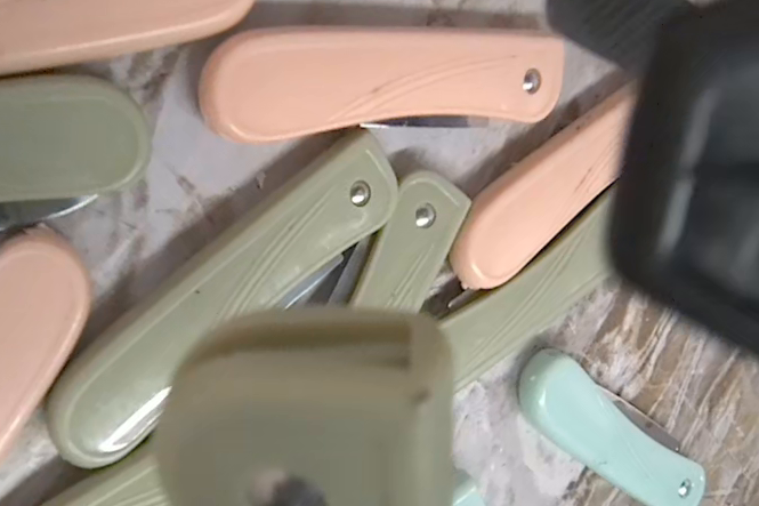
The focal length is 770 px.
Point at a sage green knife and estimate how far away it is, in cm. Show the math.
Position in the image: (328, 208)
Edge pixels: (55, 443), (388, 161)
Apparent span = √((388 - 55)² + (443 - 161)²) = 436 px
Actual span ≈ 9.8 cm
Depth = focal length × actual span / apparent span = 770 × 9.8 / 436 = 17.3 cm
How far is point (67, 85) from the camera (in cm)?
15.0
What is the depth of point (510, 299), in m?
0.214
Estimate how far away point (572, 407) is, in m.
0.235
